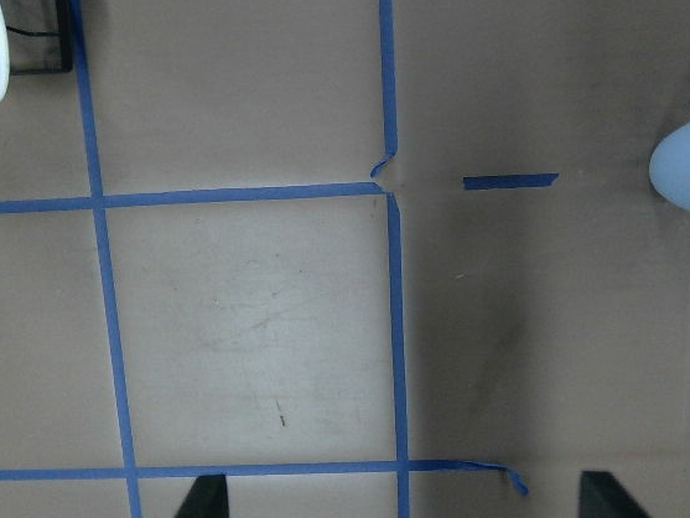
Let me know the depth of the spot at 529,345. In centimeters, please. 46.9 centimeters.
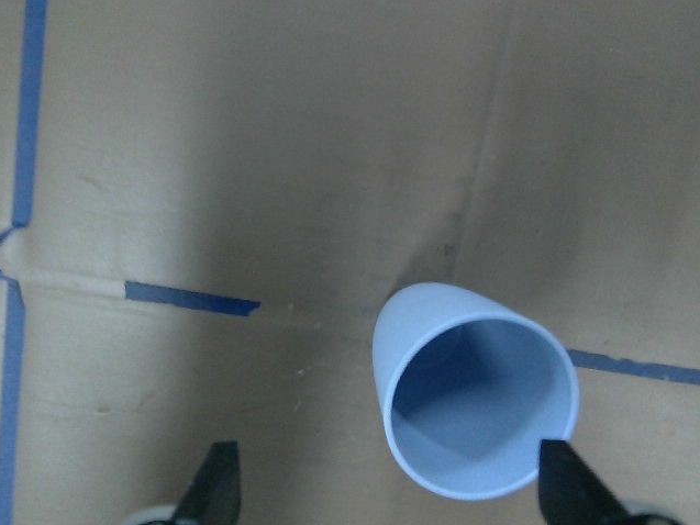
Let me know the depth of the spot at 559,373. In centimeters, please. 20.4 centimeters.
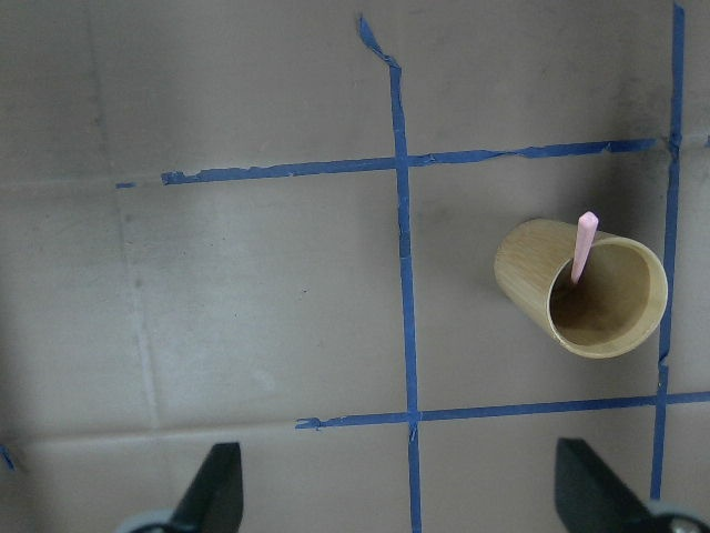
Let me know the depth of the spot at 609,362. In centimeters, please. 48.2 centimeters.
